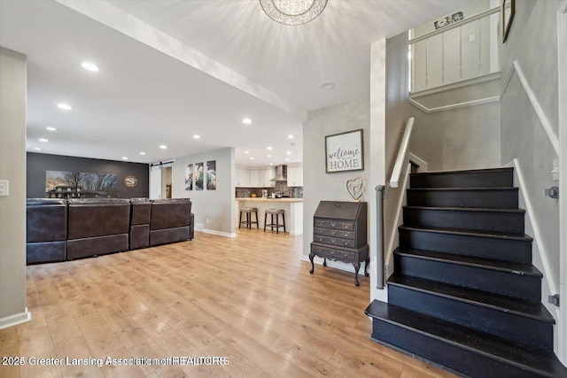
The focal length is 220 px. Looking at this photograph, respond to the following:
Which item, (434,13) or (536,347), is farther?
(434,13)

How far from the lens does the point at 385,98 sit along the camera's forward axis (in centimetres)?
191

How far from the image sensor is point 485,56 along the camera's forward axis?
3268 mm

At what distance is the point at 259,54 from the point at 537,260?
271 cm

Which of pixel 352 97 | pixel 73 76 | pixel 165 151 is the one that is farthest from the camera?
pixel 165 151

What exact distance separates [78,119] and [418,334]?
17.3 feet

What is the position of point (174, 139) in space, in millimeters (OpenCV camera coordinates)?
(-2517, -1141, 5039)

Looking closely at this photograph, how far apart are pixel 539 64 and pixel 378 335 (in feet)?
7.01

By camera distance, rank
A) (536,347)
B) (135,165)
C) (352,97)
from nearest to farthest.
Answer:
(536,347)
(352,97)
(135,165)

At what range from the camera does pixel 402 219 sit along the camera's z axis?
226 centimetres

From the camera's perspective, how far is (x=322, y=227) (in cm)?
295

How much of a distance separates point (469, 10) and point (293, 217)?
526 centimetres

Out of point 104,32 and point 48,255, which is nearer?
point 104,32

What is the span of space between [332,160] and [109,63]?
9.10ft

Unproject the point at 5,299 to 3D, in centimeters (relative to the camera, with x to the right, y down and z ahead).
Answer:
(-224, 89, 177)

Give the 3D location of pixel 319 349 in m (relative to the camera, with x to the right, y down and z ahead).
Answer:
(0.25, 1.13, 1.54)

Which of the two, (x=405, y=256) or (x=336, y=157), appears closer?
(x=405, y=256)

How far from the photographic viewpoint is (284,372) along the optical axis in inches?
52.8

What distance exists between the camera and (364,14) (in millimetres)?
1681

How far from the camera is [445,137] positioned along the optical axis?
3385 mm

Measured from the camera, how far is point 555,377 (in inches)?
40.6

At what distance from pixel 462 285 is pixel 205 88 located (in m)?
3.06

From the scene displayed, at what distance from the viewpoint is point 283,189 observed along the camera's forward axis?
33.1ft
